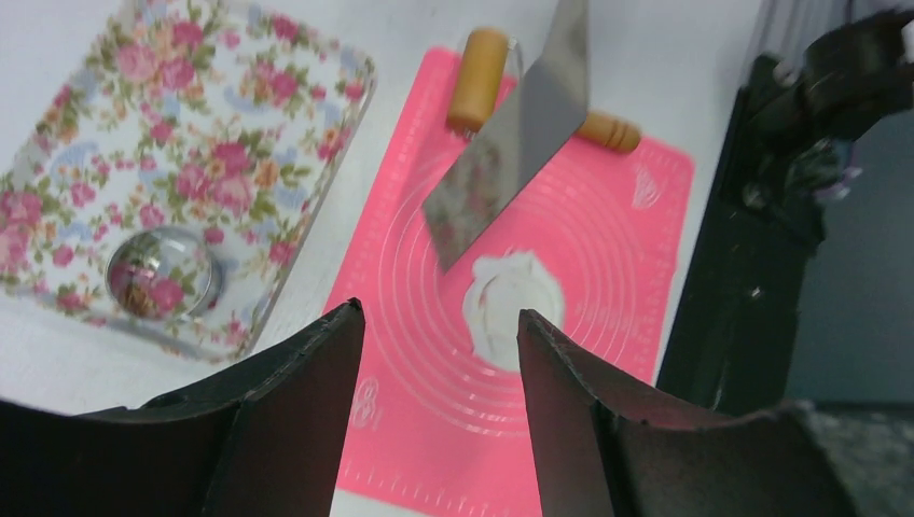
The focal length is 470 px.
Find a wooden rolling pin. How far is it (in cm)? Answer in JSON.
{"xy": [607, 129], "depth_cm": 44.5}
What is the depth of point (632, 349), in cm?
43.5
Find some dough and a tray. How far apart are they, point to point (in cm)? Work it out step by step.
Dough: at (515, 285), depth: about 41.7 cm
Tray: at (195, 129), depth: about 38.7 cm
Gap in the image plane: about 30.2 cm
Depth gap = 41.7 - 38.7 = 3.0 cm
Distance = sqrt(gap in the image plane^2 + depth gap^2) = sqrt(30.2^2 + 3.0^2) = 30.3 cm
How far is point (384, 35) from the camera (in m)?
0.444
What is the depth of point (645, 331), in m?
0.441
